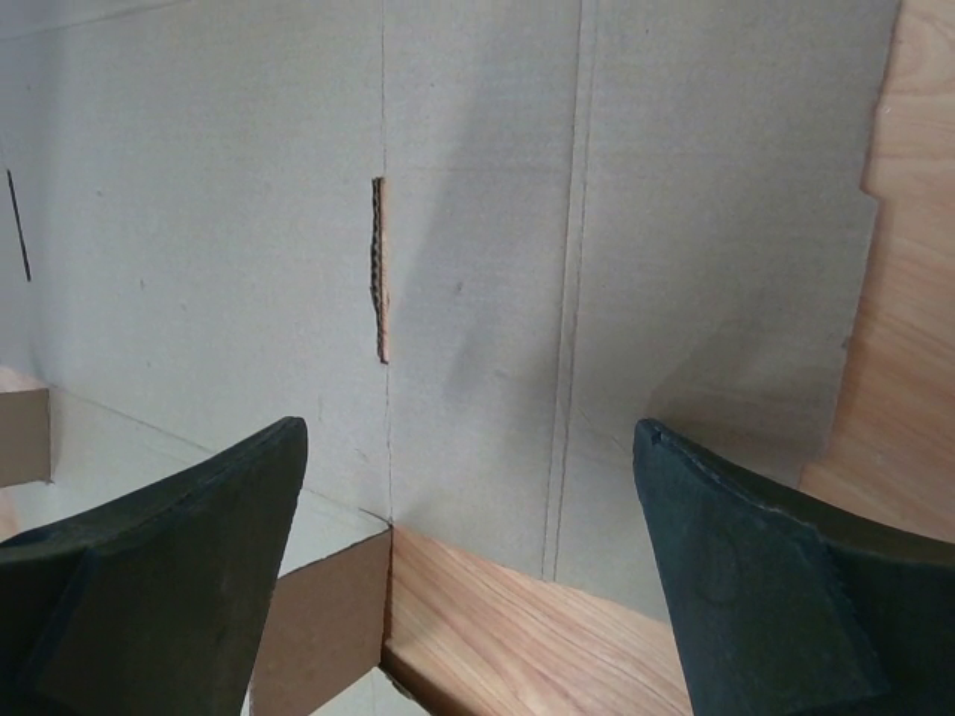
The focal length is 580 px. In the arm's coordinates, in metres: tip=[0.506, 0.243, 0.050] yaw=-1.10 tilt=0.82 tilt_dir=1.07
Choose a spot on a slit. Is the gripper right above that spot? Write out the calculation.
Slit: at (24, 254)
Spot straight below the gripper: (503, 401)
Gap right in the image ≈ -0.303 m
Gap up in the image ≈ 0.037 m
Image right, in the arm's axes = (cos(yaw), sin(yaw)) = (cos(-1.10), sin(-1.10)) = (0.454, -0.891)
Image up, in the arm's axes = (-sin(yaw), cos(yaw)) = (0.891, 0.454)
Move = gap right × image right + gap up × image up = -0.303 × (0.454, -0.891) + 0.037 × (0.891, 0.454) = (-0.105, 0.287) m
Goal = tip + move = (0.506, 0.243) + (-0.105, 0.287) = (0.401, 0.530) m
Distance to move = √((-0.105)² + 0.287²) = 0.306 m
Lined up (within 0.02 m)? 0.306 ≥ 0.02, so no
